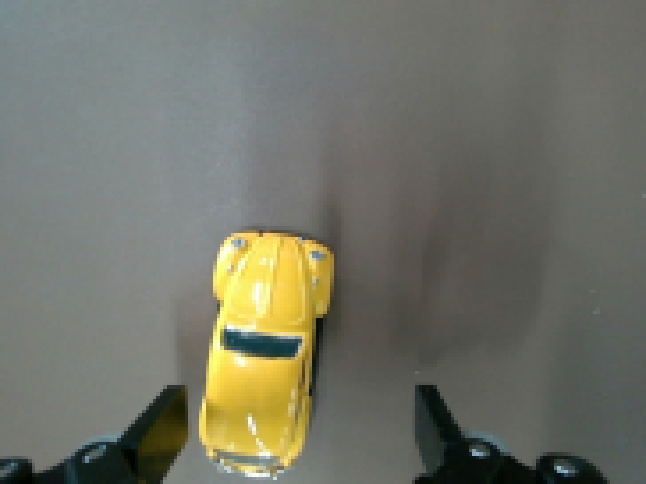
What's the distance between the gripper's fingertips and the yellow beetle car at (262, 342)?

Straight-line range from the fingertips to the yellow beetle car at (262, 342): 3.5 cm.

